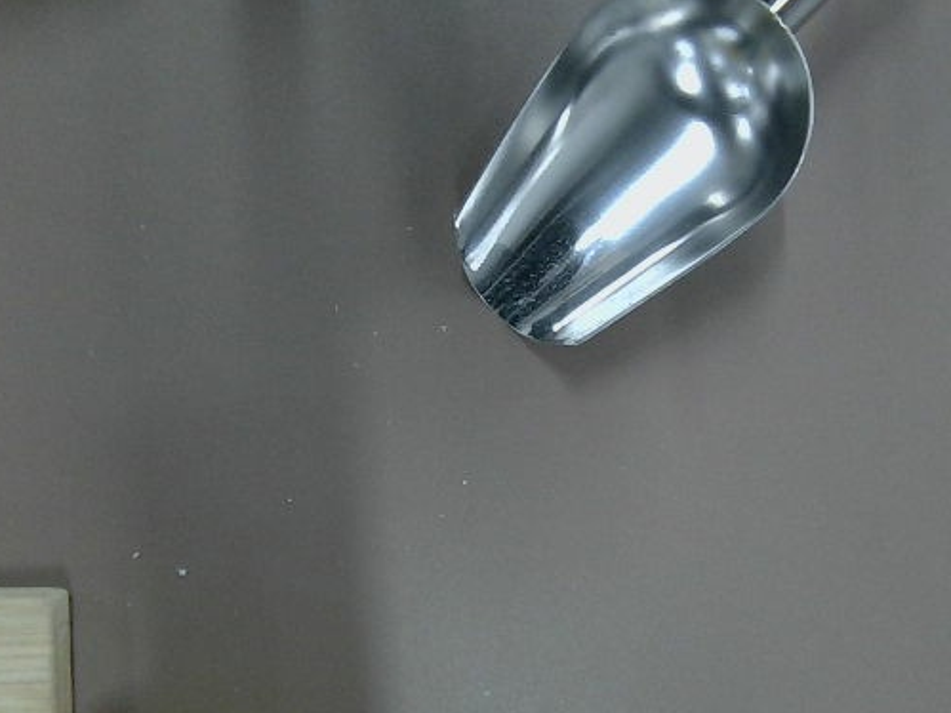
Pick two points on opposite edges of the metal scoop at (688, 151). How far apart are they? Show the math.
Real span ≈ 9.7 cm
Edge pixels: (566, 49), (765, 215)
Span in the image = √((765 - 566)² + (215 - 49)²) = 259 px
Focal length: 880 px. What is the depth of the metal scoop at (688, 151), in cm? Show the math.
Distance = focal length · real span / span in the image = 880 · 9.7 / 259 = 33.0 cm
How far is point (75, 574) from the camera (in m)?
0.354
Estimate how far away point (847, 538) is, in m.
0.369
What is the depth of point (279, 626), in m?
0.358
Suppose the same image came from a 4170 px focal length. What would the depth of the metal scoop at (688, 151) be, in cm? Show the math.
Distance = focal length · real span / span in the image = 4170 · 9.7 / 259 = 156.2 cm
